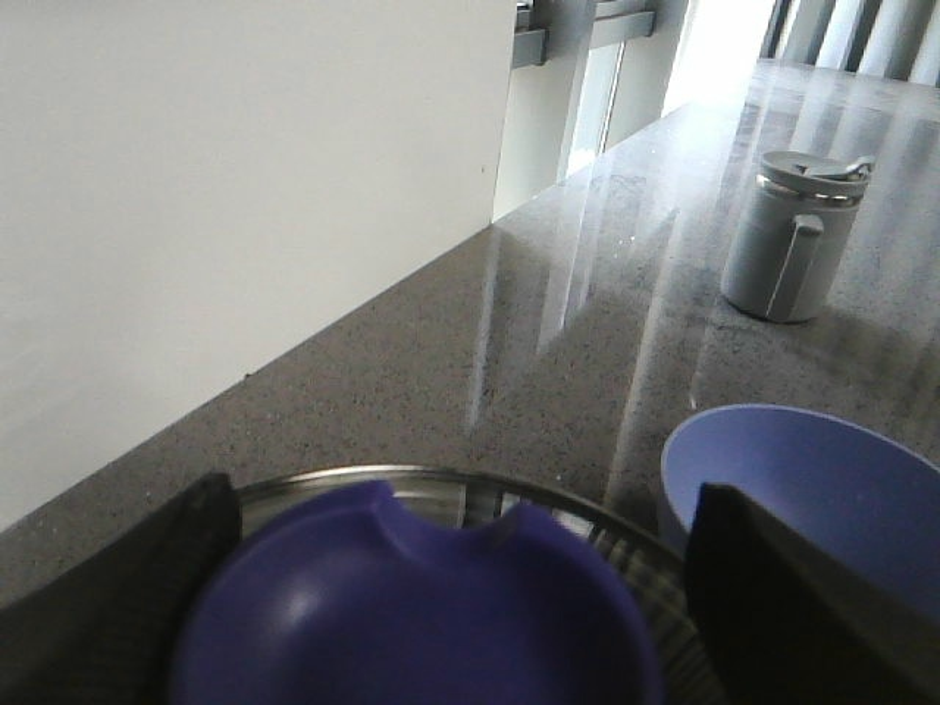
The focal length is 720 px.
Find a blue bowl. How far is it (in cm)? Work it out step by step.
Position in the image: (354, 602)
Endpoints: (203, 593), (629, 593)
Size in the image = 629 - 203 = 426 px
Actual size ~ 5.7 cm
Depth = focal length * actual size / size in the image = 720 * 5.7 / 426 = 9.6 cm
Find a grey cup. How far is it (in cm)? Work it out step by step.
Position in the image: (798, 219)
Endpoints: (763, 317), (819, 157)
Size in the image = sqrt((819 - 763)**2 + (317 - 157)**2) = 170 px
Actual size ~ 14.4 cm
Depth = focal length * actual size / size in the image = 720 * 14.4 / 170 = 61.0 cm
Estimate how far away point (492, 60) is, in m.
0.61
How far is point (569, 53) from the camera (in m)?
1.51
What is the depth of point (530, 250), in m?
0.68
